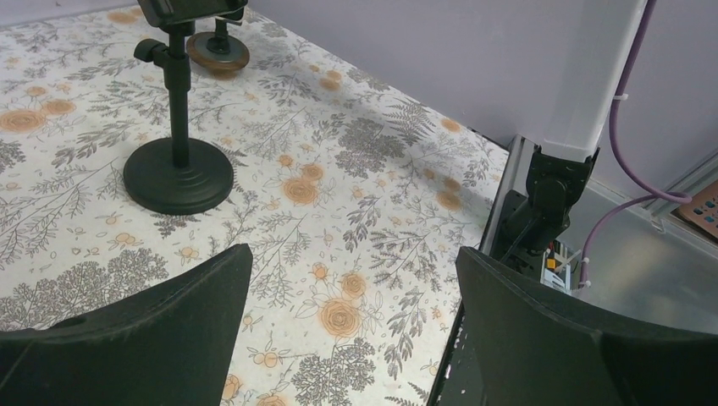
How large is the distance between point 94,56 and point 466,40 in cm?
61.6

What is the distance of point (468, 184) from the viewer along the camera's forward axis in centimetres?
57.9

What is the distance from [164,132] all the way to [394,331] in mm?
367

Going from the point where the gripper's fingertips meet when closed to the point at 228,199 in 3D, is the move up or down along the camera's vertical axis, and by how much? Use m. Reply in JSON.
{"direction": "up", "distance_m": 0.027}

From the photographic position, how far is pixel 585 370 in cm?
6.6

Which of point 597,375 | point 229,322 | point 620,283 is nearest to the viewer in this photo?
point 597,375

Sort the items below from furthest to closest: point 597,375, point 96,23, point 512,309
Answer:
point 96,23 > point 512,309 > point 597,375

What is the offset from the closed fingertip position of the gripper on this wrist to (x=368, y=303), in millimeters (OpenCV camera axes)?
(10, 82, 232)

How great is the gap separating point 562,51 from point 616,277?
1.298ft

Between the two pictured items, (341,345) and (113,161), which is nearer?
(341,345)

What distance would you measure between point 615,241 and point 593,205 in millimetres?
82

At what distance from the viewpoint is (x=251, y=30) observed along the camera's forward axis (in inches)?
27.62

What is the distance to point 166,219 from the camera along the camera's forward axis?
14.69 inches

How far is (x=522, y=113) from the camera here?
2.379 ft

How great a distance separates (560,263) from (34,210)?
62.6cm

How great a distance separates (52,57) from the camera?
1.578 ft

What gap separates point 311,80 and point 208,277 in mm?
592

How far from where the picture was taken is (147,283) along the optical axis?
0.324 meters

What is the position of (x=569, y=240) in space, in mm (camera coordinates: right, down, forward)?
(325, 53, 563)

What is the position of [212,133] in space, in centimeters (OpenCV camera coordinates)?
(-19.5, -9.7, 47.8)

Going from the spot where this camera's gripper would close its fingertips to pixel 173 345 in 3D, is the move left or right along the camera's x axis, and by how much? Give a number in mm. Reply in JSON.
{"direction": "left", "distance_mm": 43}

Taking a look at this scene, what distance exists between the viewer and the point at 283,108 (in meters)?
0.563

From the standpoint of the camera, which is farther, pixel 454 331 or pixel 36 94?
pixel 36 94

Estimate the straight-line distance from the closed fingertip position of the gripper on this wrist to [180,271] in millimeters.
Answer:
259

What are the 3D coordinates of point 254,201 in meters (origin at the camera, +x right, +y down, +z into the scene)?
(-0.124, -0.006, 0.424)

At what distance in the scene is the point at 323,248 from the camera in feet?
1.346

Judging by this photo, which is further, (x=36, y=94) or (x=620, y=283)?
(x=620, y=283)
